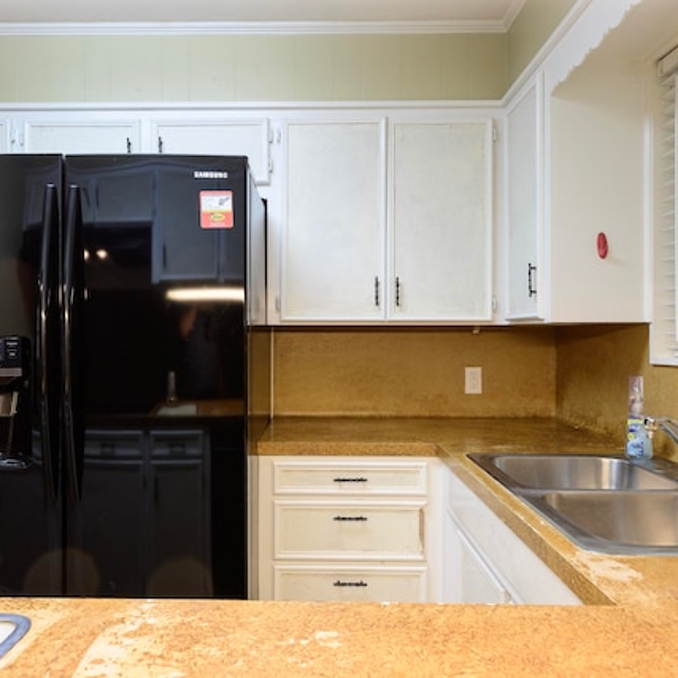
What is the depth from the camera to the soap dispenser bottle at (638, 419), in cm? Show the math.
Opposite edges: (639, 375), (638, 459)
Real span across the view ≈ 24.8 cm
Apparent span = sqrt((639 - 638)^2 + (459 - 375)^2) = 84 px
Focal length ≈ 580 px
Depth = focal length * real span / apparent span = 580 * 24.8 / 84 = 171.2 cm
